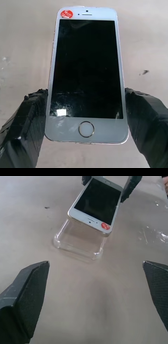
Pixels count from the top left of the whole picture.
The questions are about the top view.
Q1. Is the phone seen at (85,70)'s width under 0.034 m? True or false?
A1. False

